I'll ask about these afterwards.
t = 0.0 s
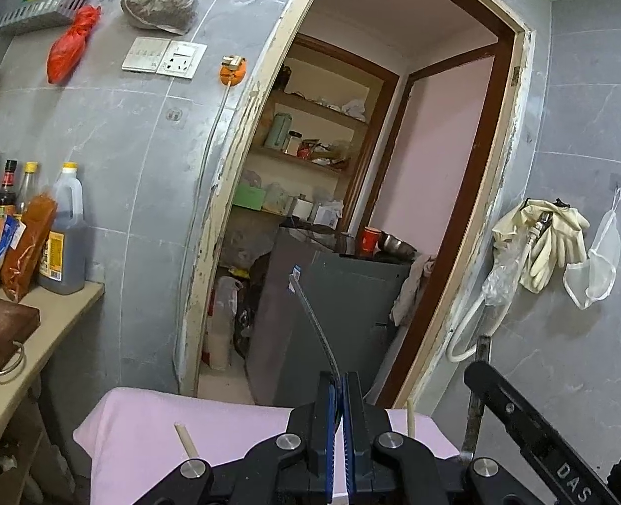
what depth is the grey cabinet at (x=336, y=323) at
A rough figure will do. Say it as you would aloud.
One hundred eighteen centimetres

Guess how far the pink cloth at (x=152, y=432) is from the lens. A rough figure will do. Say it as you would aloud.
Twenty-six centimetres

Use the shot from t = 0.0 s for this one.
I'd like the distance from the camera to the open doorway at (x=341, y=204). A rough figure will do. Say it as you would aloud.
Two hundred centimetres

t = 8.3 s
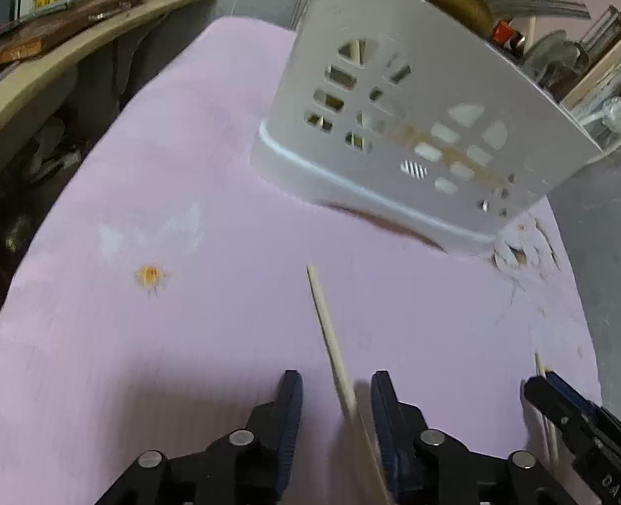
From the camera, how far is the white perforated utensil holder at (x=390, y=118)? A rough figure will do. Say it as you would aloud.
Thirteen centimetres

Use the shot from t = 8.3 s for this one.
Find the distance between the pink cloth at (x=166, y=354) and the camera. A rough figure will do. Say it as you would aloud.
Eleven centimetres

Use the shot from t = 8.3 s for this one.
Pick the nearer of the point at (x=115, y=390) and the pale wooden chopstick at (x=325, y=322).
The point at (x=115, y=390)

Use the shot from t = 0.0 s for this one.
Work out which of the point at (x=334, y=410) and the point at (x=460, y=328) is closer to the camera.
The point at (x=334, y=410)

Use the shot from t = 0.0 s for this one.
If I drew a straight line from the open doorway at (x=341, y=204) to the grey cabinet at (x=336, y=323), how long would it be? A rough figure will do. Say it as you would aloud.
One hundred one centimetres

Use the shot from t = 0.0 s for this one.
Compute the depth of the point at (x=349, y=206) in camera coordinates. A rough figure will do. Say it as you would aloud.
One hundred ninety-seven centimetres

